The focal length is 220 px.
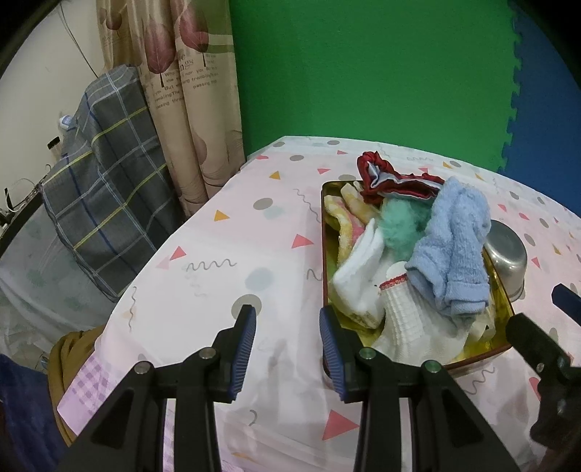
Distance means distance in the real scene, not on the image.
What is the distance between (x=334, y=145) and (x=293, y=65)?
10.22 inches

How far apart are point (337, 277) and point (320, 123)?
1.701 ft

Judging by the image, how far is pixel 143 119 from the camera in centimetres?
51.2

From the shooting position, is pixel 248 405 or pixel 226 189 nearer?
pixel 248 405

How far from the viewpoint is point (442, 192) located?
0.487 ft

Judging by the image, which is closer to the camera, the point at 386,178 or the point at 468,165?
the point at 386,178

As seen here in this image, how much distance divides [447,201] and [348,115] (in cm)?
46.1

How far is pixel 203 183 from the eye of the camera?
49.3 centimetres

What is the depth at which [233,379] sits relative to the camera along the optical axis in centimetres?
6.8

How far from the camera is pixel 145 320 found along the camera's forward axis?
0.715 feet

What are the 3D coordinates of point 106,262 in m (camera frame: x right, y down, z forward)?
(-0.532, 0.037, 0.501)

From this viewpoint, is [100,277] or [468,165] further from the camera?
[100,277]

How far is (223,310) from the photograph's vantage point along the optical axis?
0.717 feet

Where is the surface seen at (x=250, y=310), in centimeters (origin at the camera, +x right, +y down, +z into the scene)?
(-2.0, 3.3, 11.5)

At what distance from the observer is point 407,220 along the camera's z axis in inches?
6.66

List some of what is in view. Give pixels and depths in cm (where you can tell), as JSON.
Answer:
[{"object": "red cloth", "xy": [392, 178], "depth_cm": 17.9}, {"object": "red-rimmed gold tray", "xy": [322, 217], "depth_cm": 23.3}, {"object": "light blue towel", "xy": [453, 247], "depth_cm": 12.2}, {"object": "curtain", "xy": [181, 90], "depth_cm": 34.5}, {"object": "upturned steel bowl", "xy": [506, 250]}]

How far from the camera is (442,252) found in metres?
0.127

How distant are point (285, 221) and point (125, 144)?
584 millimetres
